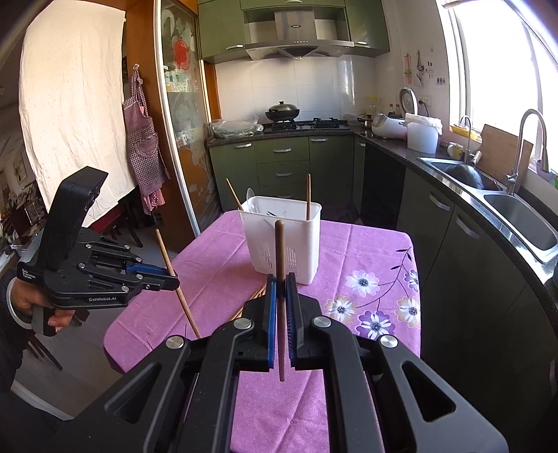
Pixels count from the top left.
Measured from the camera, the farther of the spot at pixel 132,107 and the spot at pixel 330,206 is the spot at pixel 330,206.
Measured from the camera, the farther of the spot at pixel 321,125 and the spot at pixel 166,83 is the spot at pixel 321,125.
Measured from the camera, the farther of the spot at pixel 106,137 and the spot at pixel 363,156 is the spot at pixel 363,156.
The depth at the spot at pixel 224,197 is 2.01m.
